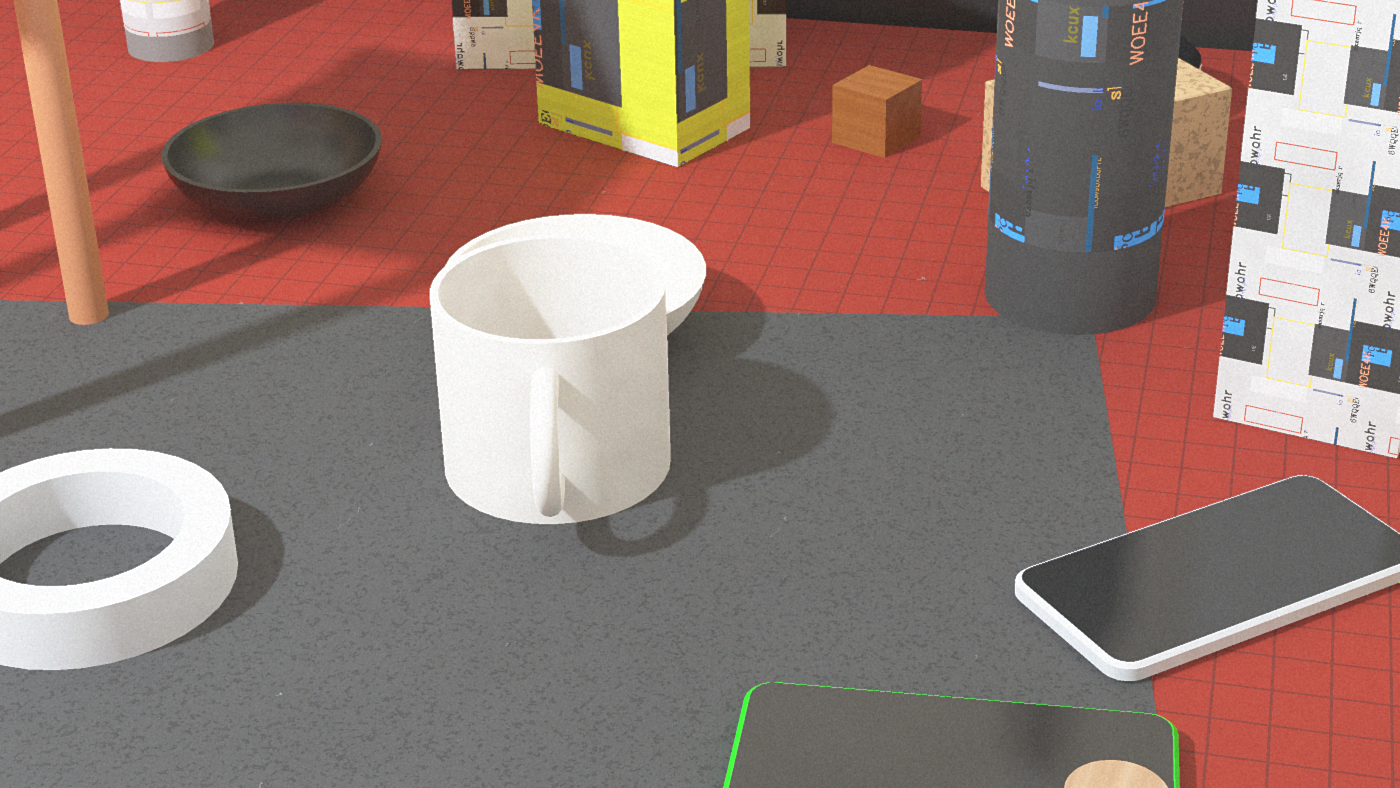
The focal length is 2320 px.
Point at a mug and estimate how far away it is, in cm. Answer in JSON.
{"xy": [552, 389], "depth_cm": 83.7}
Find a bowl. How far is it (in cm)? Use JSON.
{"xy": [273, 159], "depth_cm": 116.6}
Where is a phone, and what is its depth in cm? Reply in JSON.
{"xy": [1212, 577], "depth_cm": 83.2}
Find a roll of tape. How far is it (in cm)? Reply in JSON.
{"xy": [131, 597], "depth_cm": 80.6}
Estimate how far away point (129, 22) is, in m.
1.296
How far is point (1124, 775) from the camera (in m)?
0.675
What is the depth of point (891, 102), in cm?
115.9
